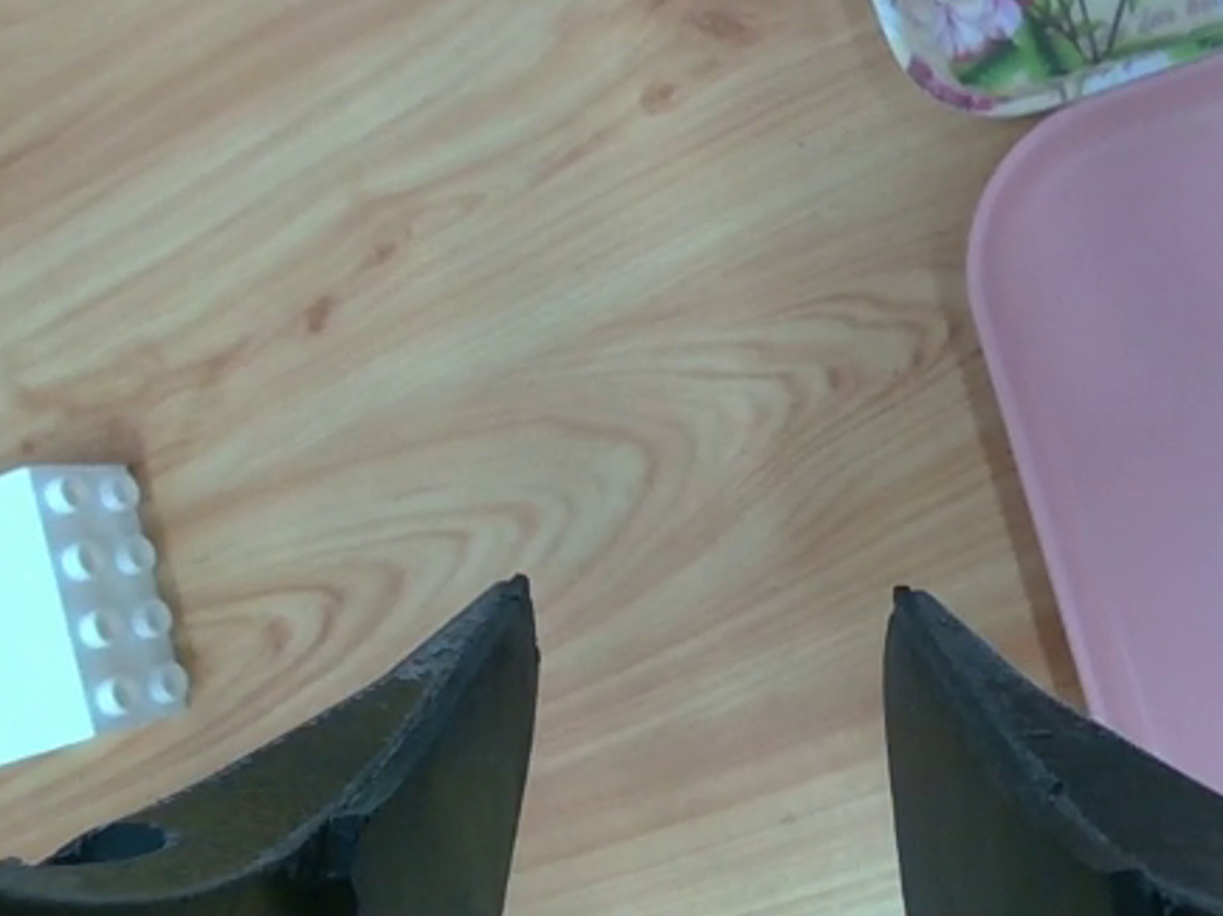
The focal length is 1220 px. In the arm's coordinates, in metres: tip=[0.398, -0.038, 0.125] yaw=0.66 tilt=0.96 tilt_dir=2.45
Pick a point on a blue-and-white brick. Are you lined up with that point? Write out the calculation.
Blue-and-white brick: at (7, 584)
Going straight down, the gripper lands at: (866, 572)
Gap right in the picture ≈ -0.190 m
Gap up in the picture ≈ -0.007 m
Picture right, in the arm's axes = (cos(yaw), sin(yaw)) = (cos(0.66), sin(0.66)) = (0.790, 0.613)
Picture up, in the arm's axes = (-sin(yaw), cos(yaw)) = (-0.613, 0.790)
Move = gap right × picture right + gap up × picture up = -0.190 × (0.790, 0.613) + (-0.007) × (-0.613, 0.790) = (-0.146, -0.122) m
Goal = tip + move = (0.398, -0.038) + (-0.146, -0.122) = (0.252, -0.160) m
Length of the move = √((-0.146)² + (-0.122)²) = 0.190 m
Lined up (within 0.02 m)? 0.190 ≥ 0.02, so no
